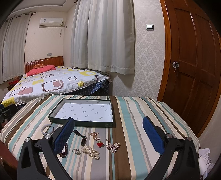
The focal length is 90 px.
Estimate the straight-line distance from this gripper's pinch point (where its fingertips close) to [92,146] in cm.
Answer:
21.7

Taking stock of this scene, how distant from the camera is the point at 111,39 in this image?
0.96 metres

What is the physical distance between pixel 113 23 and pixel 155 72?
828mm

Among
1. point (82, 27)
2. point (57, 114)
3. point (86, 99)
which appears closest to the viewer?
point (57, 114)

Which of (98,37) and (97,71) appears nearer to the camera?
(98,37)

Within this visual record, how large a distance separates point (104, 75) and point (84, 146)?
1069 millimetres

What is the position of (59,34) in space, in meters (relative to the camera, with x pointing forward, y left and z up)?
(1.987, 1.666, 2.072)

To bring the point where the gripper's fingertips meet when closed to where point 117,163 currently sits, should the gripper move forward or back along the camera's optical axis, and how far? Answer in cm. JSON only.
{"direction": "forward", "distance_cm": 8.0}

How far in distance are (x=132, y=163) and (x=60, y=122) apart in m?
0.36

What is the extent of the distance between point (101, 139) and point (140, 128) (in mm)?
190

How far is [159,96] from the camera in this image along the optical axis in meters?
0.82

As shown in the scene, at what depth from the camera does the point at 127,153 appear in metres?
0.25

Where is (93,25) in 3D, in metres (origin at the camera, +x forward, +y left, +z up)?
(1.012, 0.229, 1.123)

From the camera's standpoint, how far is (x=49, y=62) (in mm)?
2086

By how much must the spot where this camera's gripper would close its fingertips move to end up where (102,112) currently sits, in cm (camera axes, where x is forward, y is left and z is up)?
(33.9, 3.3, -6.4)

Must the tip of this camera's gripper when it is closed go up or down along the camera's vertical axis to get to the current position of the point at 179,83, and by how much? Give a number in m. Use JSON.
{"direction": "up", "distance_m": 0.149}

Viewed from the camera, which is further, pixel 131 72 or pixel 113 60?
pixel 113 60

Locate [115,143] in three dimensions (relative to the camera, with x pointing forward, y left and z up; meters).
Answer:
(0.289, -0.027, -0.186)

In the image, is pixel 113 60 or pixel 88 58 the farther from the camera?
pixel 88 58

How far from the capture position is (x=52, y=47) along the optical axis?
2.04m

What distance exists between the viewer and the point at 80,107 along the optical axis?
1.642 ft

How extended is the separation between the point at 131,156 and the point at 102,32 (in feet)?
4.20

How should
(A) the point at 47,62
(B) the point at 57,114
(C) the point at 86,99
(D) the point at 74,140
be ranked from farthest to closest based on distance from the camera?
(A) the point at 47,62 → (C) the point at 86,99 → (B) the point at 57,114 → (D) the point at 74,140

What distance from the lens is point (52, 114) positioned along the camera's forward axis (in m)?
0.38

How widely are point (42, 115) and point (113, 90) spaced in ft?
3.41

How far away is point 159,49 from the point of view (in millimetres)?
668

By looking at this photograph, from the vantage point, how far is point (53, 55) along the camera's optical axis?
216.2 cm
